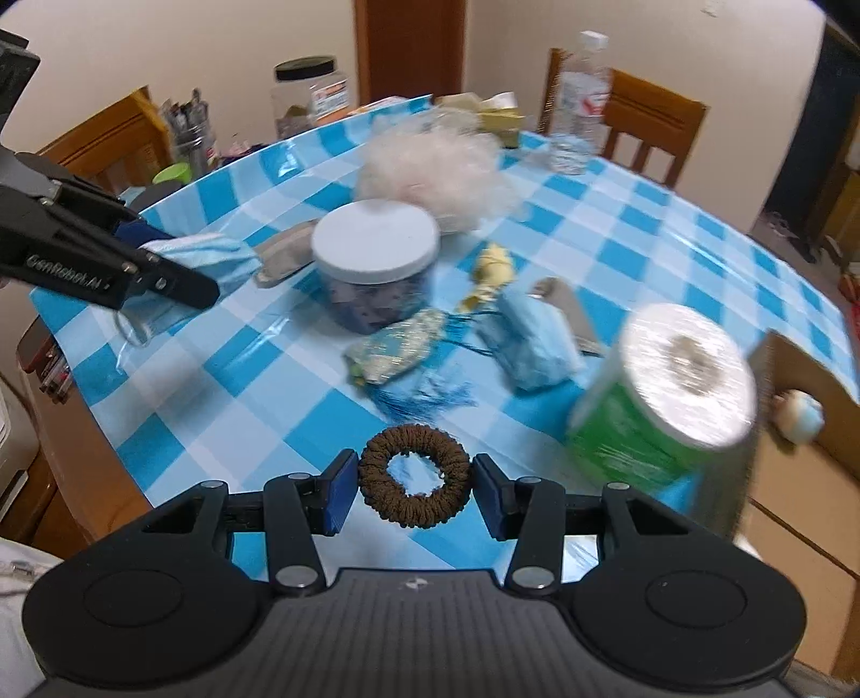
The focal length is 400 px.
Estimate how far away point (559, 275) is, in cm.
36.9
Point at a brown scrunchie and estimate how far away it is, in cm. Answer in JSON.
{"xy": [383, 493], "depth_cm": 13.9}
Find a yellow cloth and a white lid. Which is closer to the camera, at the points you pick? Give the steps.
Yellow cloth: at (494, 267), depth ≈ 34.0 cm
White lid: at (374, 241), depth ≈ 28.5 cm
Compare the depths: 28.5 < 34.0
Answer: white lid
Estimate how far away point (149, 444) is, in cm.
25.8
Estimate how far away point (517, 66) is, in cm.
161.6
